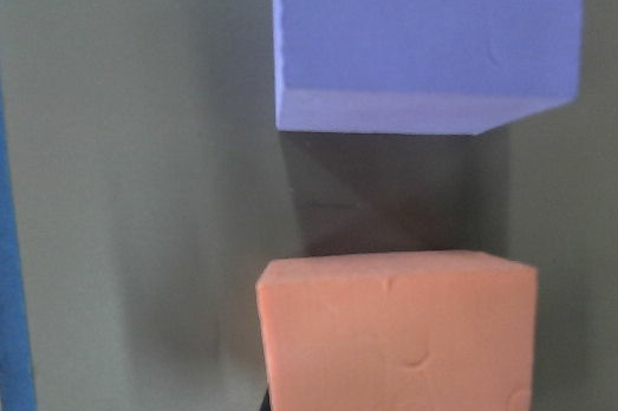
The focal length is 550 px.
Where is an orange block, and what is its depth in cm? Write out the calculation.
Location: (399, 352)
Edge pixels: (272, 409), (529, 401)
Span in pixels = √((529 - 272)² + (409 - 401)²) = 257 px
Physical span ≈ 5.7 cm
Distance = focal length × physical span / span in pixels = 550 × 5.7 / 257 = 12.2 cm
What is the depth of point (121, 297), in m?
0.172
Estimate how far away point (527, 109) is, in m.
0.128
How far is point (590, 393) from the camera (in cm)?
19.3
